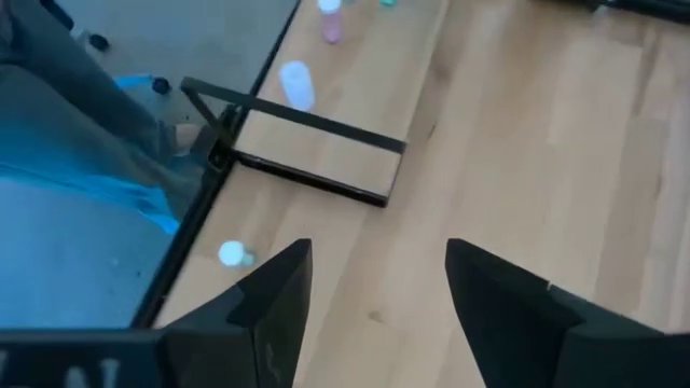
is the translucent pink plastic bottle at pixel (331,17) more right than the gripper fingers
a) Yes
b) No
b) No
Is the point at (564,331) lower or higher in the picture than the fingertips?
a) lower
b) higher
a) lower
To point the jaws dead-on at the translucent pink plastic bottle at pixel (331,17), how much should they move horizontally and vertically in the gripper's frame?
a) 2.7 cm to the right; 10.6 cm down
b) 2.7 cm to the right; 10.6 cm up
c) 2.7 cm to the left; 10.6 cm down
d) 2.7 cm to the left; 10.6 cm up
d) 2.7 cm to the left; 10.6 cm up
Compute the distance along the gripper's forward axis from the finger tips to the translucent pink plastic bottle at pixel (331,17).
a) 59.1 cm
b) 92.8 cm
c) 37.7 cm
c) 37.7 cm
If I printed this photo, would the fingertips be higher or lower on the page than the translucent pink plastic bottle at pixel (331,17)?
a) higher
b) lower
b) lower
